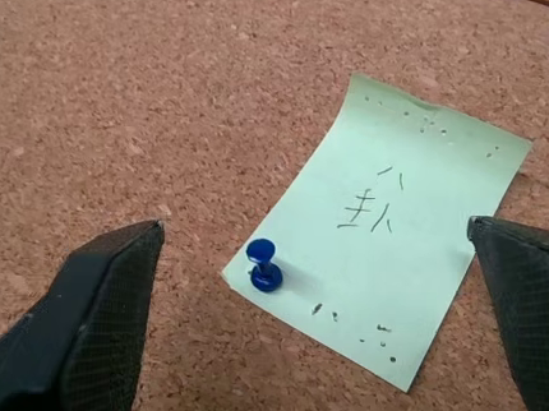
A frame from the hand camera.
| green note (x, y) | (388, 222) |
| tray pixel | no tray in this image |
